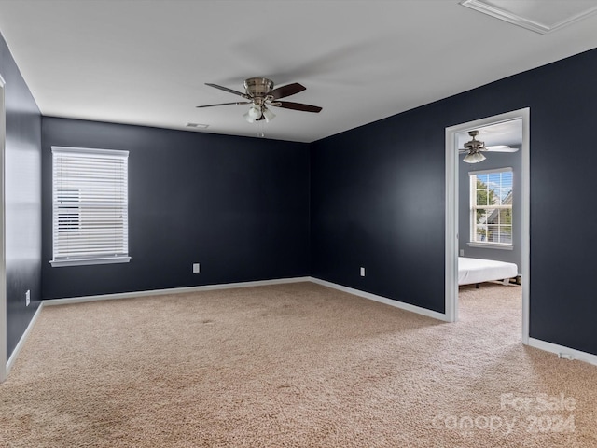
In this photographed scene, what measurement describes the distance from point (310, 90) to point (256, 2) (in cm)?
166

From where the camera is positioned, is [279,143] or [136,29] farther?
[279,143]

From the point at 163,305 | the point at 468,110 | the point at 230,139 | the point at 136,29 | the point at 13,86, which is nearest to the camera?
the point at 136,29

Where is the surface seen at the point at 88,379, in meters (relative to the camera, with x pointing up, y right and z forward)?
(-1.10, -1.48, 2.68)

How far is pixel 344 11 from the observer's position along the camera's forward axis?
2.39 metres

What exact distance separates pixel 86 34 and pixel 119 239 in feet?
10.7

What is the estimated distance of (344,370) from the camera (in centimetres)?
283

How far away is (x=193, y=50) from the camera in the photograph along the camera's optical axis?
2949mm

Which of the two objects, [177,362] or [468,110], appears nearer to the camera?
[177,362]

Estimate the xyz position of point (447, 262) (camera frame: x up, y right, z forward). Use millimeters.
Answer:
(-429, 1649, 4211)

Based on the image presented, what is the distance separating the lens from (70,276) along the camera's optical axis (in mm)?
5059

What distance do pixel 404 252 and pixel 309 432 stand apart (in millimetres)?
3172

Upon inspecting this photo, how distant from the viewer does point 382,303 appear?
501cm

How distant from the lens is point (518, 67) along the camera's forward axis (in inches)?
131

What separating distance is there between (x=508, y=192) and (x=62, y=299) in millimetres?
7671

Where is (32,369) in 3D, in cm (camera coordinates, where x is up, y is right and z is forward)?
(-109, -201, 286)

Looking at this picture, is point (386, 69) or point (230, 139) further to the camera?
point (230, 139)

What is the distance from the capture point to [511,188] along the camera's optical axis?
7227mm

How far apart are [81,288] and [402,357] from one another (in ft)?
14.1

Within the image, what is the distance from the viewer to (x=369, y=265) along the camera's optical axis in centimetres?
540

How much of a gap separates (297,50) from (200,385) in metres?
2.56

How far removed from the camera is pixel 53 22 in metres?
2.53

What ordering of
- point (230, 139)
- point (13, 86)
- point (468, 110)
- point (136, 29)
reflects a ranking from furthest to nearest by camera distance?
point (230, 139) → point (468, 110) → point (13, 86) → point (136, 29)
